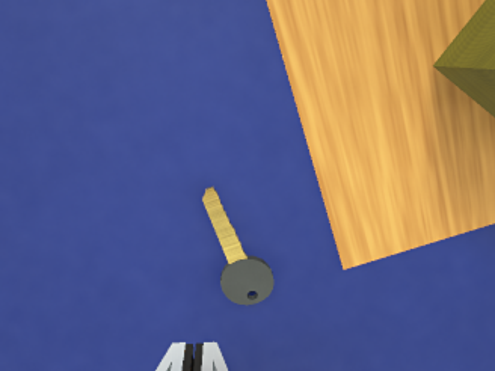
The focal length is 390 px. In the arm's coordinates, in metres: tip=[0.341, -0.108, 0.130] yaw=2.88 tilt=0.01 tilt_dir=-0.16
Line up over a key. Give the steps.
Key: at (239, 264)
Where the gripper would land: (203, 277)
Gap right in the image ≈ 0.013 m
Gap up in the image ≈ 0.007 m
Image right, in the arm's axes = (cos(yaw), sin(yaw)) = (cos(2.88), sin(2.88)) = (-0.966, 0.259)
Image up, in the arm's axes = (-sin(yaw), cos(yaw)) = (-0.259, -0.966)
Move = gap right × image right + gap up × image up = 0.013 × (-0.966, 0.259) + 0.007 × (-0.259, -0.966) = (-0.014, -0.003) m
Target = tip + move = (0.341, -0.108) + (-0.014, -0.003) = (0.327, -0.111) m
Length of the move = √((-0.014)² + (-0.003)²) = 0.014 m
Lined up already (within 0.02 m)? 0.014 < 0.02, so yes
